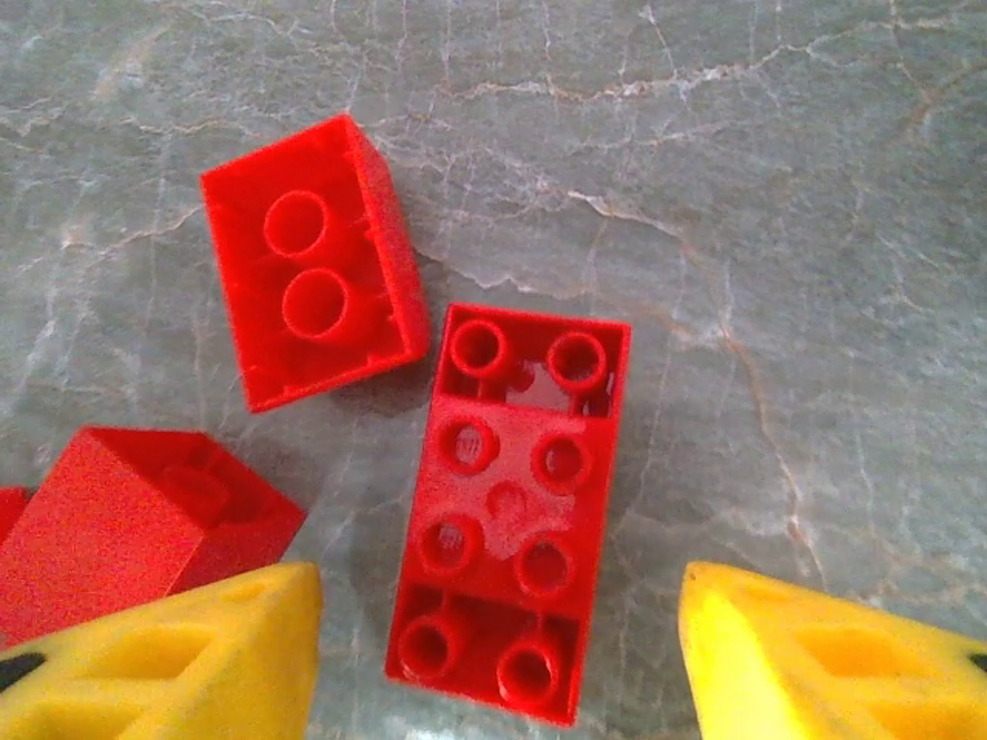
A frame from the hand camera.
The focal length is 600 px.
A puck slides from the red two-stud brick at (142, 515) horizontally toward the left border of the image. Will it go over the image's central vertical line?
no
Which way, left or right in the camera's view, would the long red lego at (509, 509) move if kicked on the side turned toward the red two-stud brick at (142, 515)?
right
